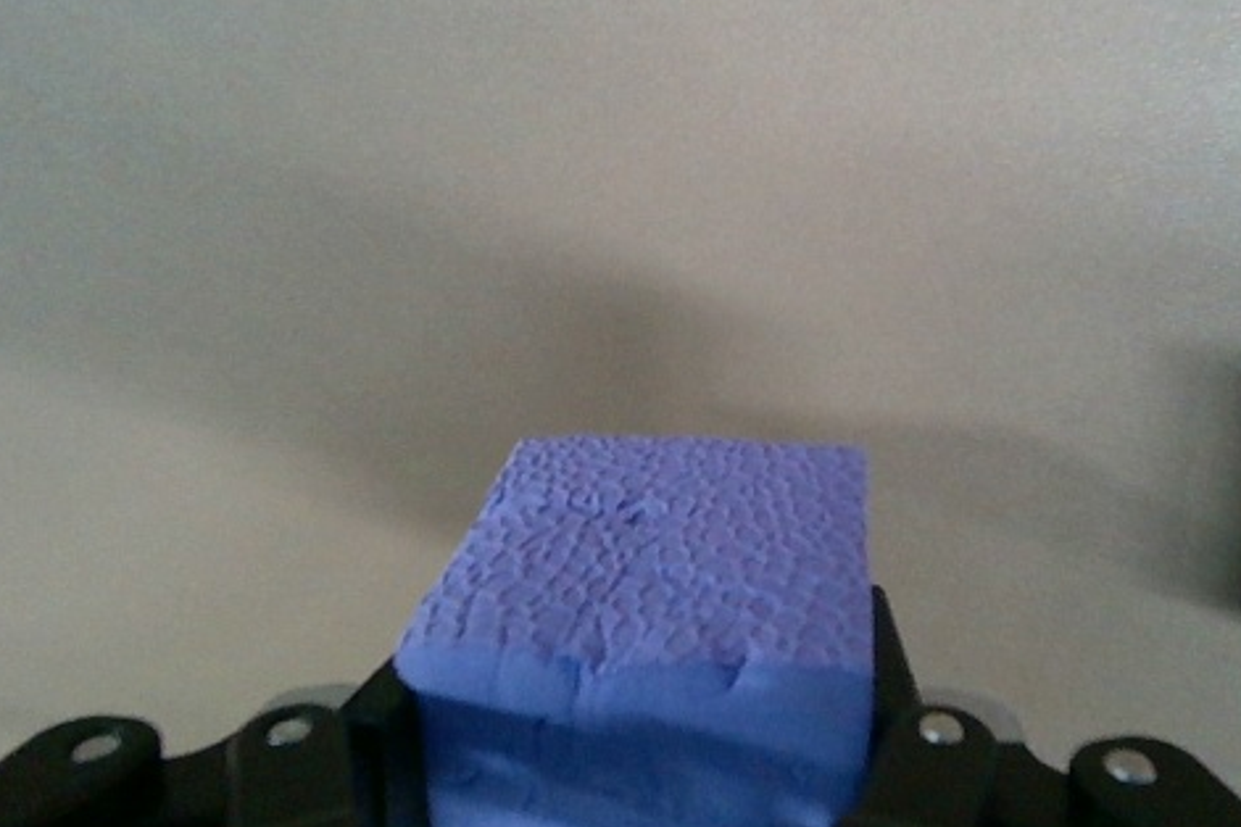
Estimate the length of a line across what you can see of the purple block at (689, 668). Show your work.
Actual size ≈ 5.5 cm
Opposite edges: (399, 668), (870, 668)
Apparent size = 870 - 399 = 471 px
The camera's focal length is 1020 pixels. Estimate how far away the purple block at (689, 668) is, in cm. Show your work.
Distance = focal length × actual size / apparent size = 1020 × 5.5 / 471 = 11.9 cm
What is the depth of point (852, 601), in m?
0.128
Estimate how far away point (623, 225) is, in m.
0.221
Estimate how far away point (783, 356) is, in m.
0.225
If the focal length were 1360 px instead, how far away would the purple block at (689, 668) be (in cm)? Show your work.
Distance = focal length × actual size / apparent size = 1360 × 5.5 / 471 = 15.9 cm
